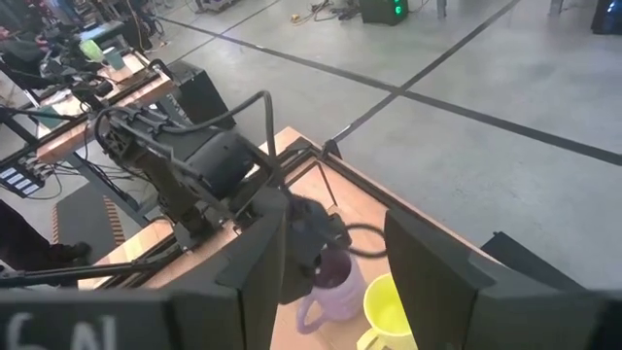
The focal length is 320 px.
Q: Straight-line distance, gripper fingertips to the yellow-green mug at <390, 333>?
A: About 38.0 centimetres
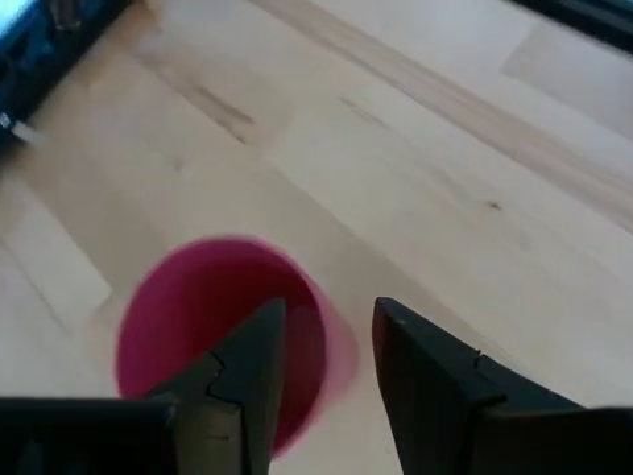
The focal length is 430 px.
Q: Straight-line distance, gripper fingertips to the red cup?
A: About 7.4 centimetres
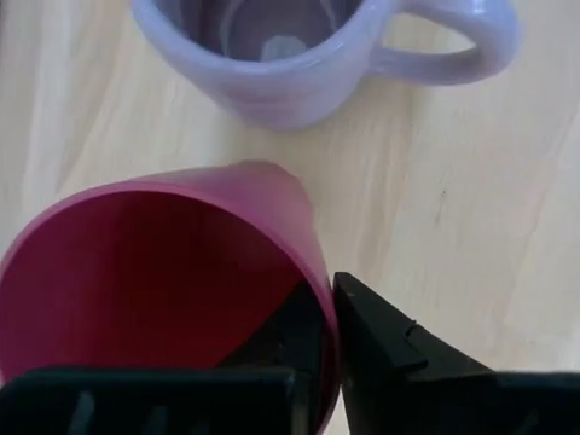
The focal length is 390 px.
Q: Straight-line distance, gripper fingertips to the handle at <483, 18>?
A: About 9.1 centimetres
